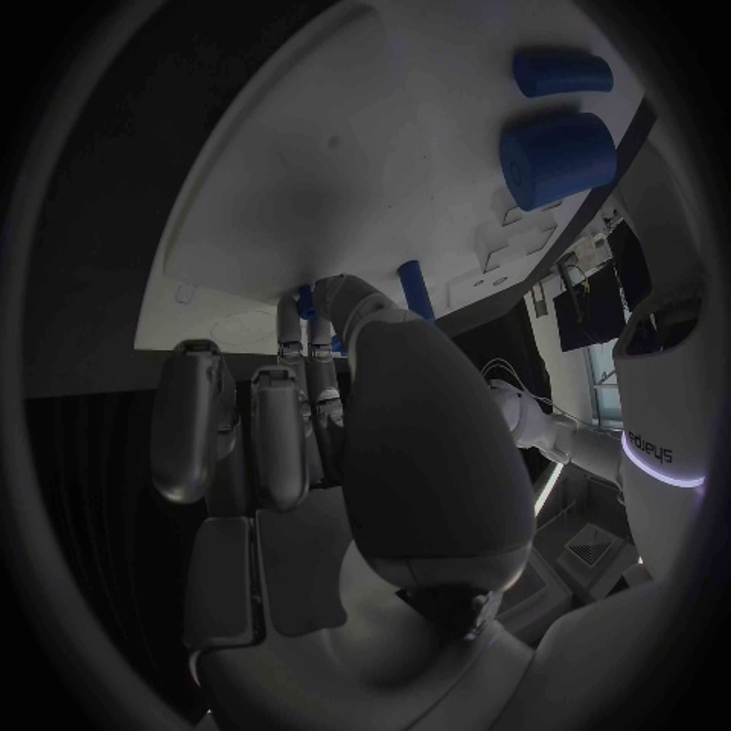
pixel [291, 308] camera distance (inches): 5.4
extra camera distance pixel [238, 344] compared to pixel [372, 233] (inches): 3.4
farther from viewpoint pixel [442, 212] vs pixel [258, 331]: pixel [258, 331]
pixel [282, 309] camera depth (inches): 5.3
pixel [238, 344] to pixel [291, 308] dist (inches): 3.7
